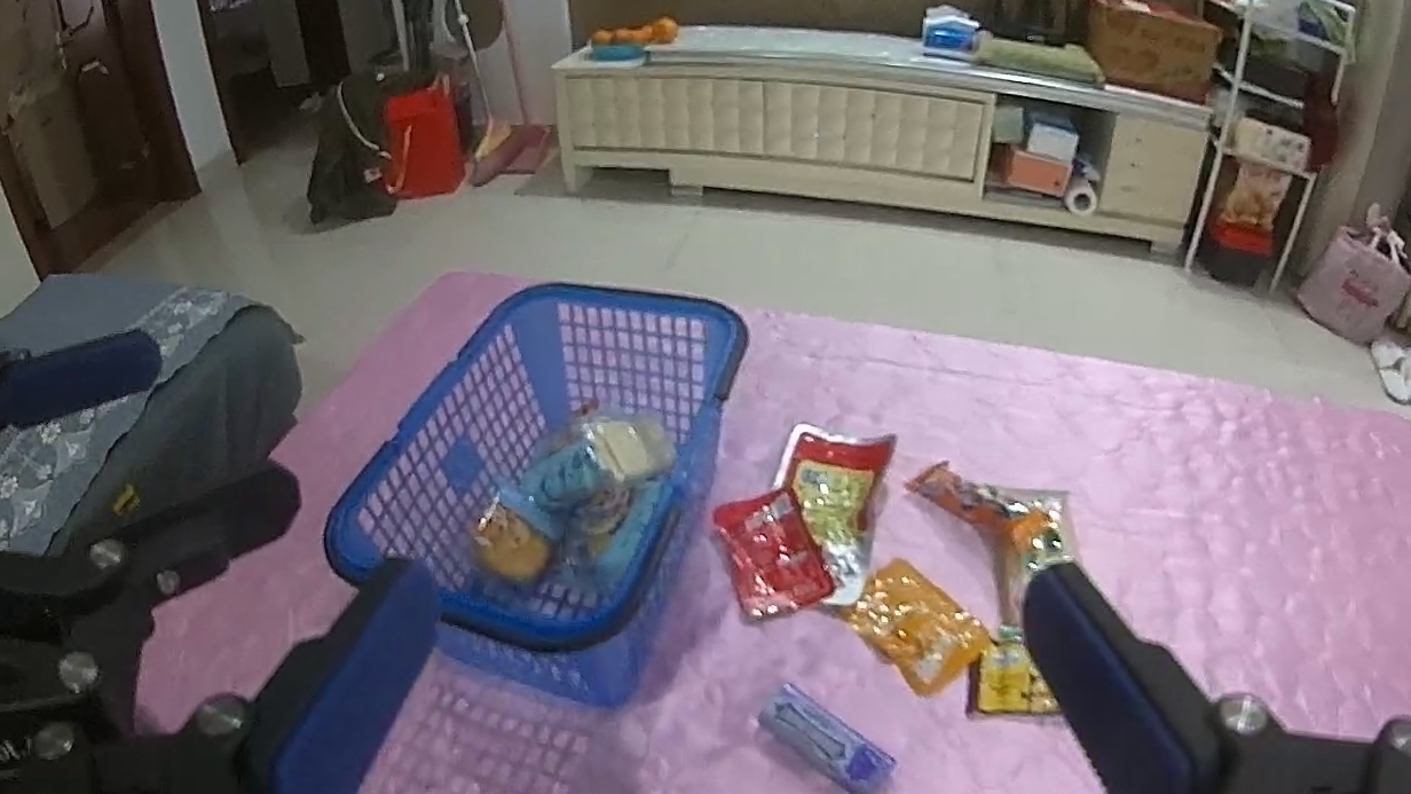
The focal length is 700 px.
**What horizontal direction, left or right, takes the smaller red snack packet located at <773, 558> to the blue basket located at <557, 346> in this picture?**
Left.

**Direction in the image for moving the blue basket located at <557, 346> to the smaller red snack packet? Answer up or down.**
Down.

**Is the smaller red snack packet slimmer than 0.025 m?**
Nope.

